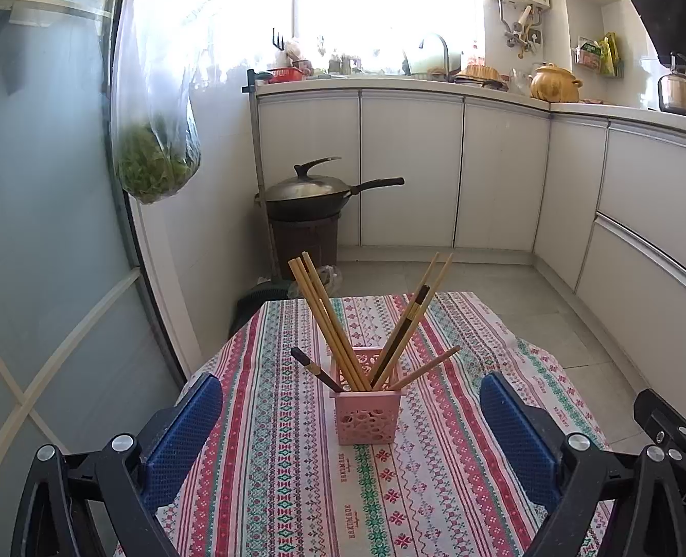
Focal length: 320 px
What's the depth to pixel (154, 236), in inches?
16 inches
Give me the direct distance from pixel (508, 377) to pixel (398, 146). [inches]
38 inches
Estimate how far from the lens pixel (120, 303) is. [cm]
34 centimetres
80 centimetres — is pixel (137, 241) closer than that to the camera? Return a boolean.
true
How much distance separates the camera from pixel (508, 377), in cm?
43 centimetres
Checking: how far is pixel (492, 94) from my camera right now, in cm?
98 centimetres
